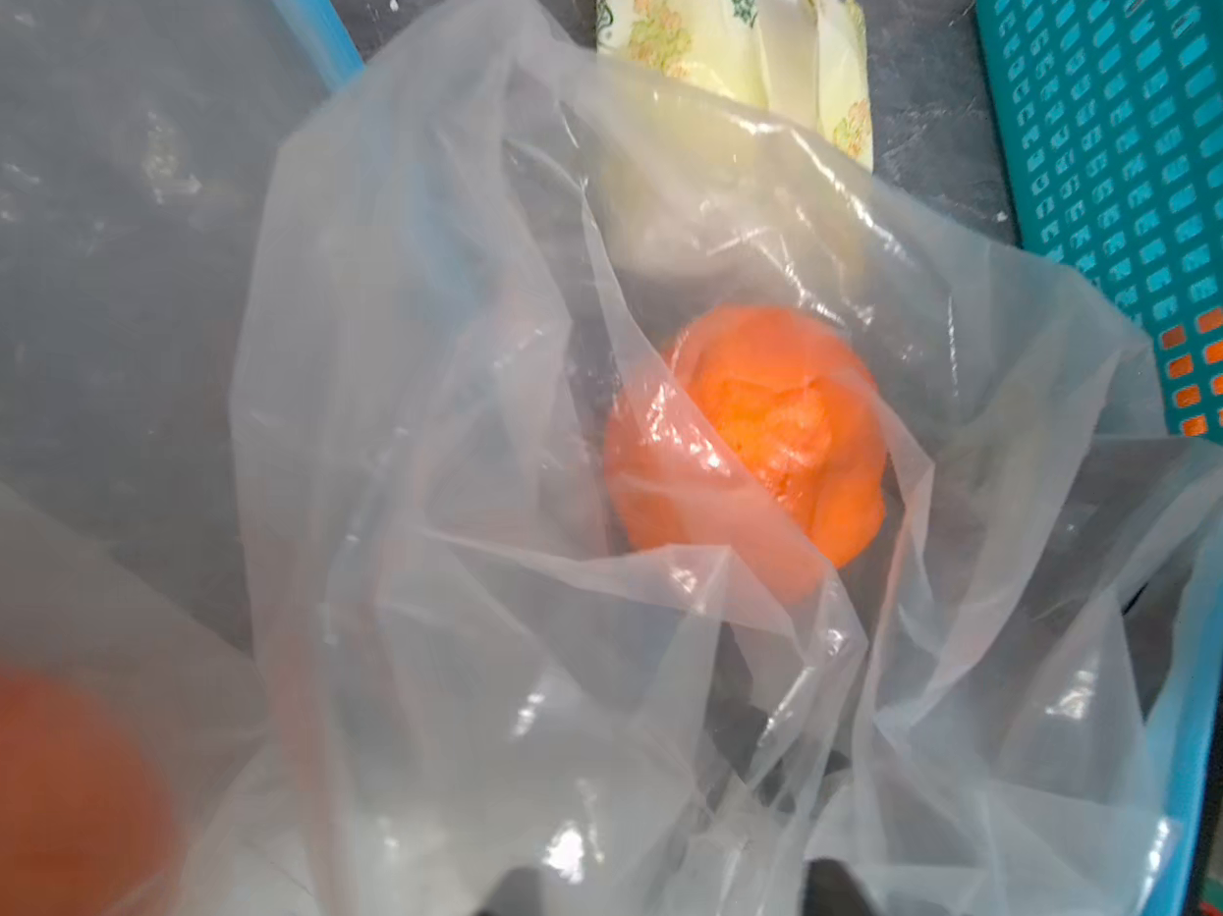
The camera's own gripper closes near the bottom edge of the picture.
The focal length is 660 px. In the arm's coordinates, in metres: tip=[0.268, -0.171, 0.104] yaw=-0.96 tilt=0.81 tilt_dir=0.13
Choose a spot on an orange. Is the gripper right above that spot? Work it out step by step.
Orange: pixel (747, 453)
Going straight down, the gripper lands at: (525, 820)
Error right in the picture ~ 0.038 m
Error up in the picture ~ 0.084 m
Picture right, in the arm's axes = (cos(yaw), sin(yaw)) = (cos(-0.96), sin(-0.96)) = (0.574, -0.819)
Picture up, in the arm's axes = (-sin(yaw), cos(yaw)) = (0.819, 0.574)
Move = error right * picture right + error up * picture up = 0.038 * (0.574, -0.819) + 0.084 * (0.819, 0.574) = (0.091, 0.017) m
Target = tip + move = (0.268, -0.171) + (0.091, 0.017) = (0.359, -0.154) m
Length of the move = sqrt(0.091**2 + 0.017**2) = 0.093 m
Lined up (within 0.02 m)? 0.093 >= 0.02, so no
